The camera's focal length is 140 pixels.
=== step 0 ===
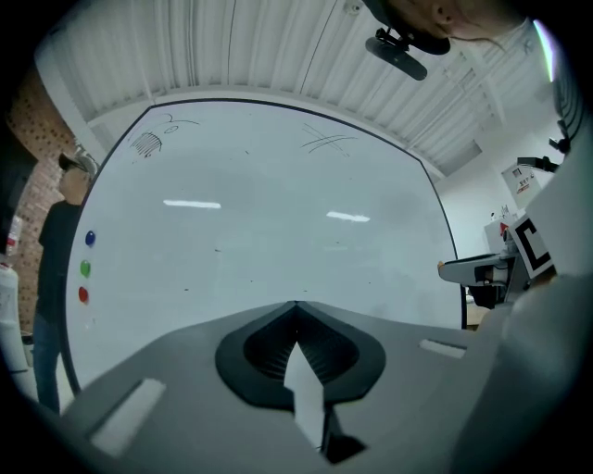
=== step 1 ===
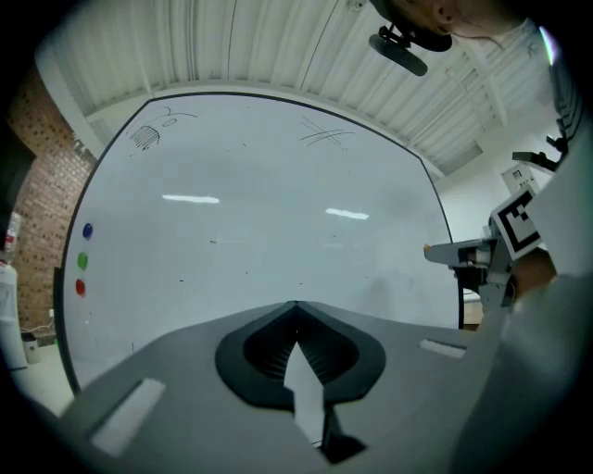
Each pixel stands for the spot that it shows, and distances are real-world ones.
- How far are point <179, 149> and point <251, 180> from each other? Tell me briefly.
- Best guess: 18.4 cm.
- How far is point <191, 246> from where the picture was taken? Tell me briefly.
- About 17.2 cm.
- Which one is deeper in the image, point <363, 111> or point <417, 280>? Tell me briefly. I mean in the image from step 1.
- Point <363, 111>.
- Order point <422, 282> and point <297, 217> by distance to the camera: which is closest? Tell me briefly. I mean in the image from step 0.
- Should be point <297, 217>.
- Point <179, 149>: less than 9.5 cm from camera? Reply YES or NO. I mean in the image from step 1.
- NO
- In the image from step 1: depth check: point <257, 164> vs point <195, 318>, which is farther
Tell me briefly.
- Probably point <257, 164>.
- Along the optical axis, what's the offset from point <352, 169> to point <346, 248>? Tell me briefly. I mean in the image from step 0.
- Approximately -9.1 cm.
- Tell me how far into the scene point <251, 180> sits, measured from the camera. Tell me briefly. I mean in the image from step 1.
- Looks like 23.3 cm.
